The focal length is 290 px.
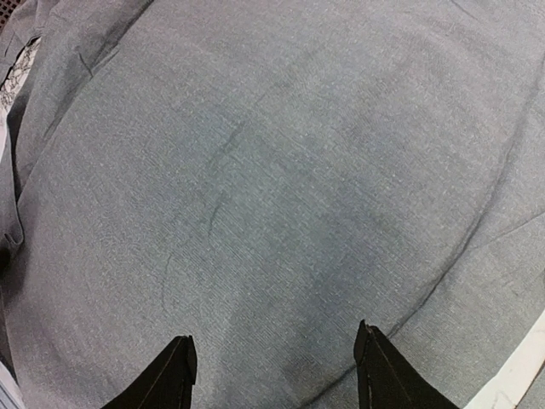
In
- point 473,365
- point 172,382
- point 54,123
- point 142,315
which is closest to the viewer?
point 172,382

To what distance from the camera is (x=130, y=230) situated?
15.9cm

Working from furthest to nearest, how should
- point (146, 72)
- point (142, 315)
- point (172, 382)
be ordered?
point (146, 72)
point (142, 315)
point (172, 382)

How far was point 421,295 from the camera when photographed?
116 mm

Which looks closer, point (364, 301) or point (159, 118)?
point (364, 301)

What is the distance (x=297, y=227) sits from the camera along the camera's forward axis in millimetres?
135

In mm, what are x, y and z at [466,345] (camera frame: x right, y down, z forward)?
(99, 71, 110)

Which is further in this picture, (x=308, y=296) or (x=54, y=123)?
(x=54, y=123)

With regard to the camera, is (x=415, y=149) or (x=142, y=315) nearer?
(x=415, y=149)

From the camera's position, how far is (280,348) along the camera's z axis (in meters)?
0.127

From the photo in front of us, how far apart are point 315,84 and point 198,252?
0.350ft

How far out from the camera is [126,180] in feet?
0.541

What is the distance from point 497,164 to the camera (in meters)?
0.118

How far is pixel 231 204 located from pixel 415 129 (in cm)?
10.0

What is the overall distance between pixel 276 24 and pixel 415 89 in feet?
0.299

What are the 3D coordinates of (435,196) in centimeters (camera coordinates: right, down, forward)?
(7.9, -0.3, 12.1)

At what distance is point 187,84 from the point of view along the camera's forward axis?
0.540 ft

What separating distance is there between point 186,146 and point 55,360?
0.192 meters

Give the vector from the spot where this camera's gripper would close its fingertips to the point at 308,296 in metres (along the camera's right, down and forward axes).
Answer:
(0.019, -0.009, 0.035)

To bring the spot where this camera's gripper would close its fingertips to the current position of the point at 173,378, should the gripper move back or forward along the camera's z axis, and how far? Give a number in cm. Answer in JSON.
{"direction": "back", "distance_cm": 1.9}

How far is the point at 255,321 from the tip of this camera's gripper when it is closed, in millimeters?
40

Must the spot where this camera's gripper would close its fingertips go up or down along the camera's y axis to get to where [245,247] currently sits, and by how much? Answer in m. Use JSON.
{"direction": "up", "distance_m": 0.030}

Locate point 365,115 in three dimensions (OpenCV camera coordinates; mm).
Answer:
(50, -43, 136)

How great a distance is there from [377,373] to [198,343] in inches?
3.74

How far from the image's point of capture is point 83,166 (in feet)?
0.581

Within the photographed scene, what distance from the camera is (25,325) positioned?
0.177 m

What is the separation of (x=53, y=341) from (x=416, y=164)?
0.266m
